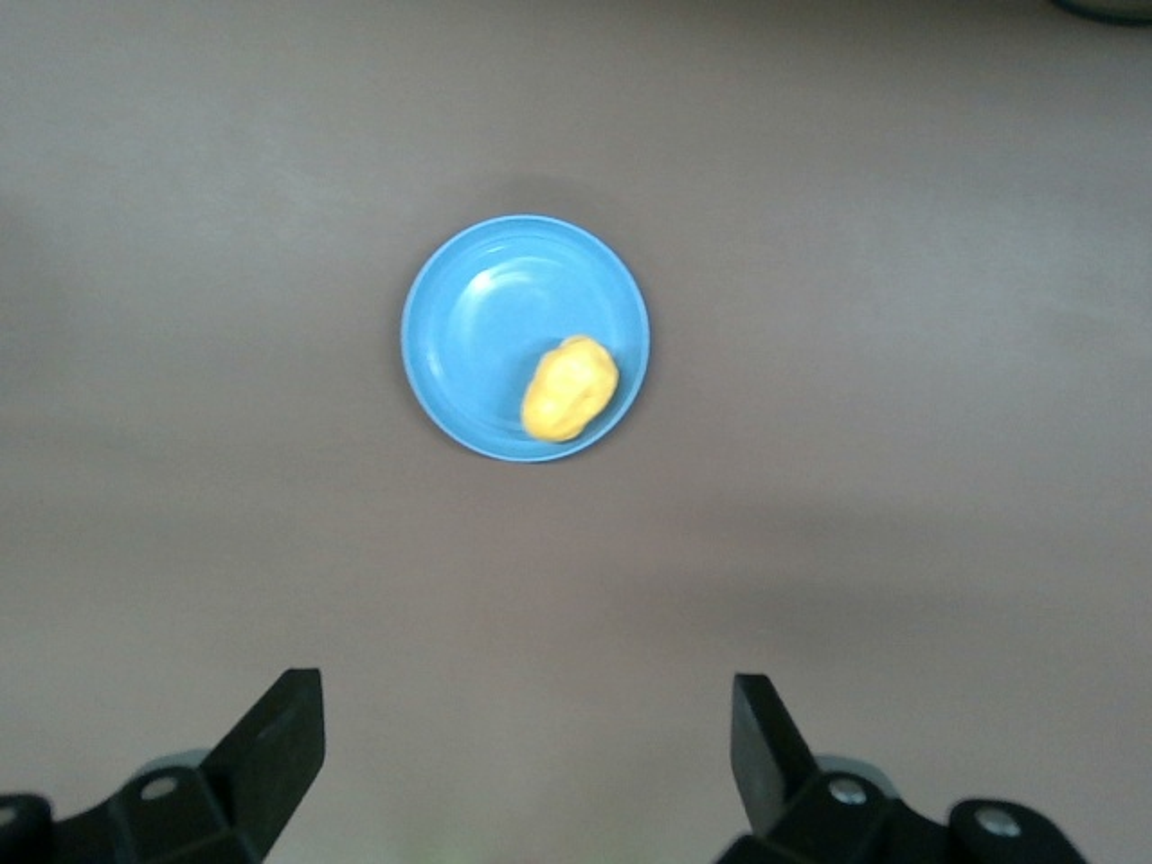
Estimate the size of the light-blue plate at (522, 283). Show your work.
True span: about 20.0 cm
Edges: (438, 251), (612, 425)
Span in pixels = sqrt((612 - 438)^2 + (425 - 251)^2) = 246 px
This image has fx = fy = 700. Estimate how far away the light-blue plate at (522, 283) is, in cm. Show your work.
Distance from the camera = focal length * true span / span in pixels = 700 * 20.0 / 246 = 56.9 cm
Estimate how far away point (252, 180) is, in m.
0.554
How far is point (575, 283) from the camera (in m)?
0.580
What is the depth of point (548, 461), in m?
0.599
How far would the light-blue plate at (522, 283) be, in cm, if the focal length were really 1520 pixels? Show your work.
Distance from the camera = focal length * true span / span in pixels = 1520 * 20.0 / 246 = 123.6 cm
